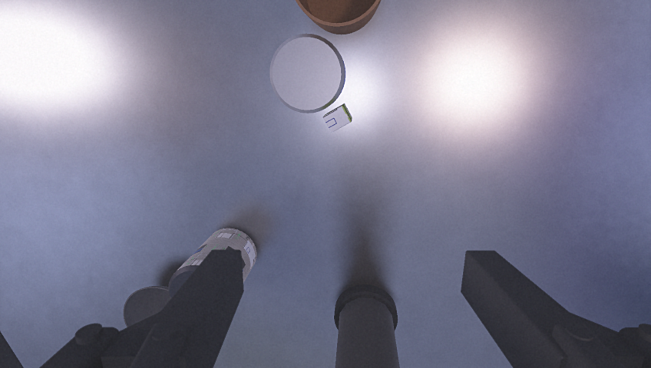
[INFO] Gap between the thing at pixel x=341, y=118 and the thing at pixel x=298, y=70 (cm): 0.6
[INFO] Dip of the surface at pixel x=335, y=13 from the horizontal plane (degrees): 0
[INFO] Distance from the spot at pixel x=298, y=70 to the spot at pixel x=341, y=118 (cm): 7.2
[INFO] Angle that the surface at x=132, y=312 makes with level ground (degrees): 58
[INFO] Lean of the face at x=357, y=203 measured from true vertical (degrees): 90
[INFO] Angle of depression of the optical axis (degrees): 72
